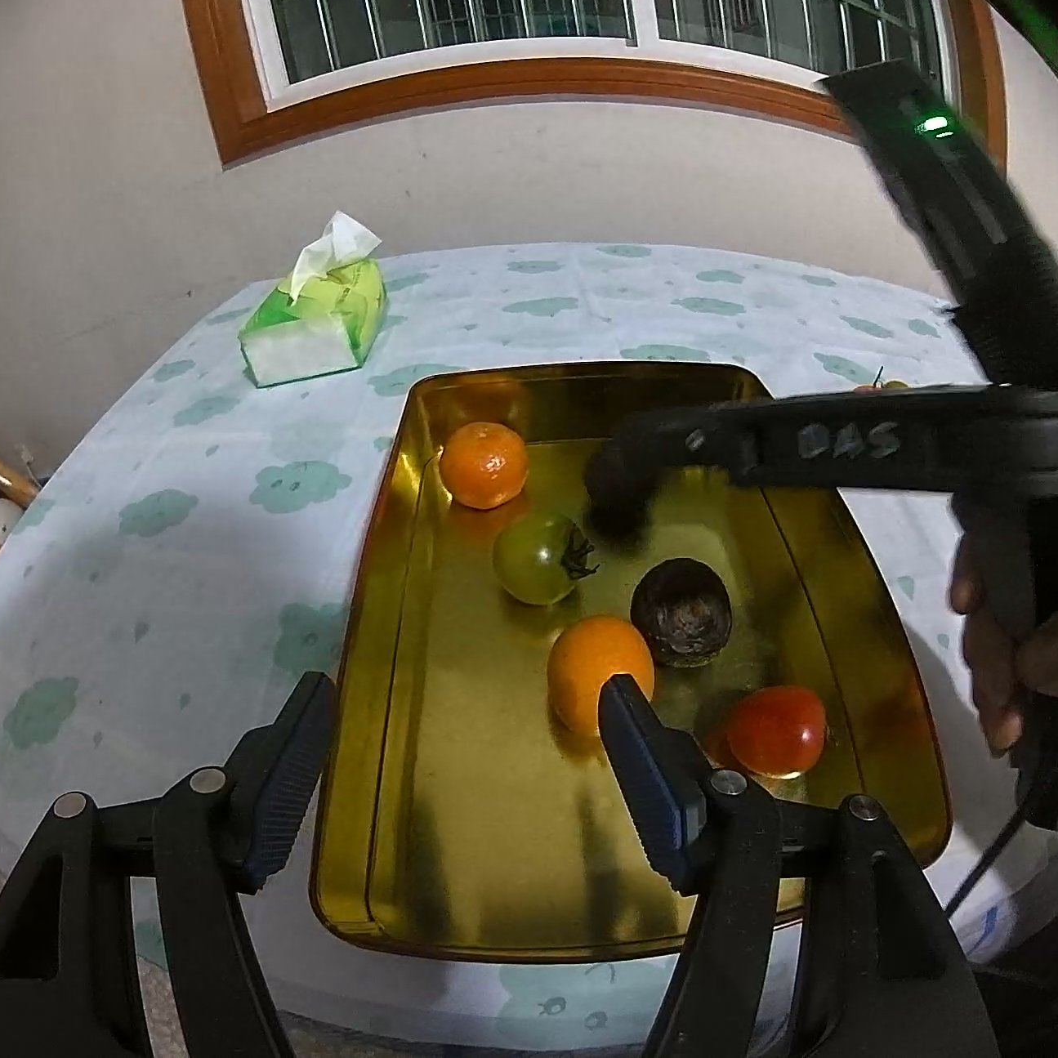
**Suppose a toy car drives from the green tissue box located at (317, 333) straight to the photo's left side. Does it have to cross the middle of the photo?
[A] yes [B] no**
B

**Reading the image from left to right, which do you come to first, the red tomato located at (776, 729) or the green tomato located at (535, 560)?
[A] the red tomato [B] the green tomato**
B

**The green tissue box located at (317, 333) would fall on which page of a book spread, left or right, if the image is printed mirrored?
[A] left [B] right**
B

**If the camera pans right, does the red tomato located at (776, 729) leave the frame later or earlier than whatever is at the centre right now?
[A] earlier [B] later**
B

